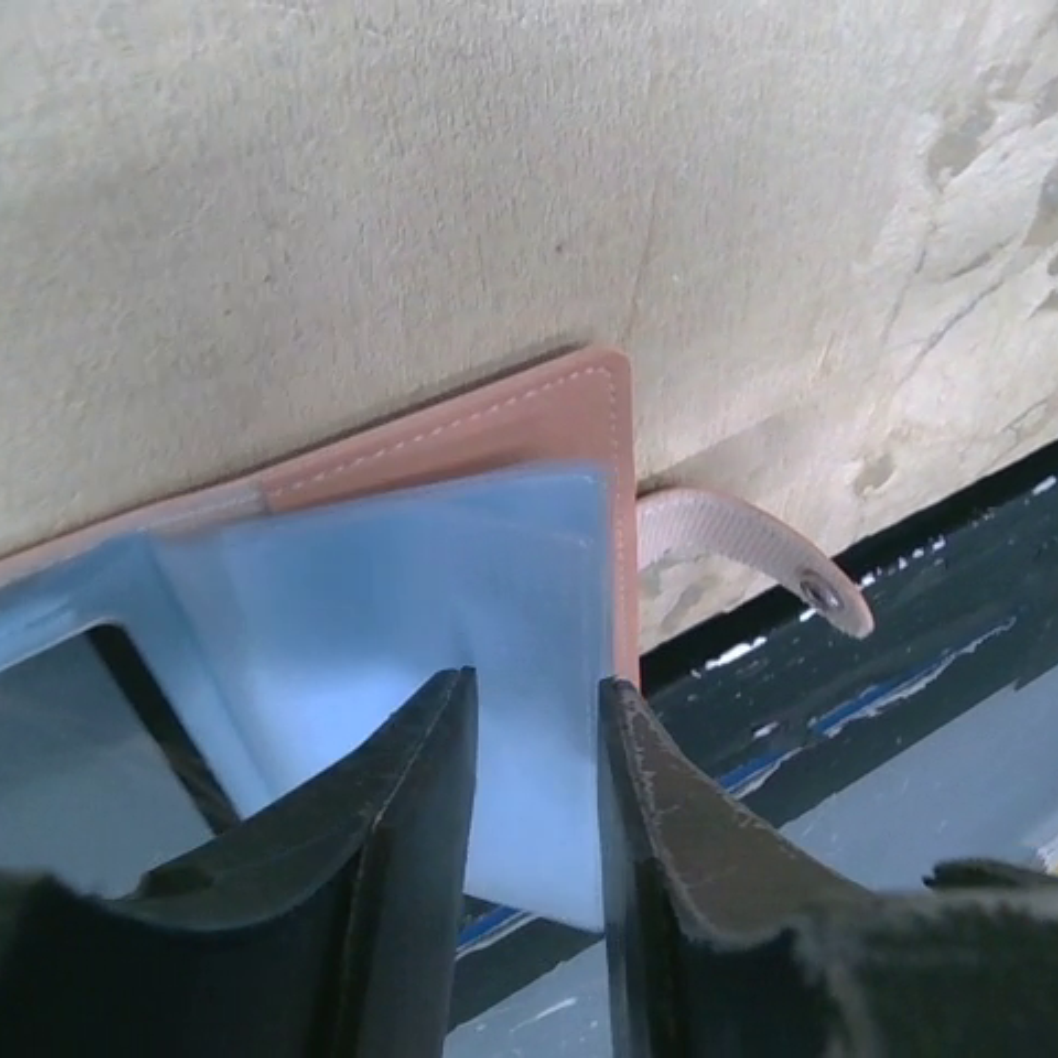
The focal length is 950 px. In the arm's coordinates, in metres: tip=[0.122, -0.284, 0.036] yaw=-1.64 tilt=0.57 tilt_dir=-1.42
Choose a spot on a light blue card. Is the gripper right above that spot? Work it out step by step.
Light blue card: pixel (364, 596)
Going straight down, the gripper lands at: (523, 677)
Error right in the picture ≈ -0.019 m
Error up in the picture ≈ 0.017 m
Picture right, in the arm's axes = (cos(yaw), sin(yaw)) = (cos(-1.64), sin(-1.64)) = (-0.069, -0.998)
Picture up, in the arm's axes = (-sin(yaw), cos(yaw)) = (0.998, -0.069)
Move = error right × picture right + error up × picture up = -0.019 × (-0.069, -0.998) + 0.017 × (0.998, -0.069) = (0.018, 0.018) m
New position = tip + move = (0.122, -0.284) + (0.018, 0.018) = (0.140, -0.266) m
Distance to move = √(0.018² + 0.018²) = 0.025 m
Lined up (within 0.02 m)? 0.025 ≥ 0.02, so no
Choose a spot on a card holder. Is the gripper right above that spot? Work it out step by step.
Card holder: pixel (519, 441)
Going straight down, the gripper lands at: (523, 677)
Error right in the picture ≈ 0.012 m
Error up in the picture ≈ 0.027 m
Picture right, in the arm's axes = (cos(yaw), sin(yaw)) = (cos(-1.64), sin(-1.64)) = (-0.069, -0.998)
Picture up, in the arm's axes = (-sin(yaw), cos(yaw)) = (0.998, -0.069)
Move = error right × picture right + error up × picture up = 0.012 × (-0.069, -0.998) + 0.027 × (0.998, -0.069) = (0.026, -0.014) m
New position = tip + move = (0.122, -0.284) + (0.026, -0.014) = (0.148, -0.298) m
Distance to move = √(0.026² + (-0.014)²) = 0.030 m
Lined up (within 0.02 m)? 0.030 ≥ 0.02, so no
